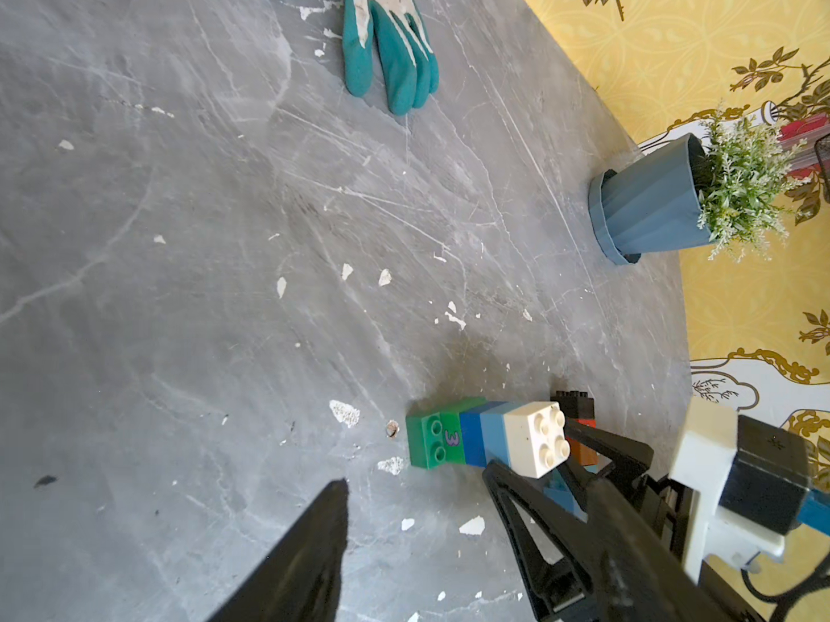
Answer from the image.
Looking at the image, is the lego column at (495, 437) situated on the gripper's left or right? Right
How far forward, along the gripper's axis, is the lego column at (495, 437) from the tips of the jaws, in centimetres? Approximately 10.5 cm
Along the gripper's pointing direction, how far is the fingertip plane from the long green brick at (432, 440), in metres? Approximately 0.122 m
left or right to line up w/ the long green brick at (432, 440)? Left
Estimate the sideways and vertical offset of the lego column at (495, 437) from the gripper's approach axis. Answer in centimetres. 2.0 cm to the right, then 9.2 cm down
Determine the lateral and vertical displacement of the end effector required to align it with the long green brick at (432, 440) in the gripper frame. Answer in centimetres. 2.0 cm to the left, then 11.3 cm down
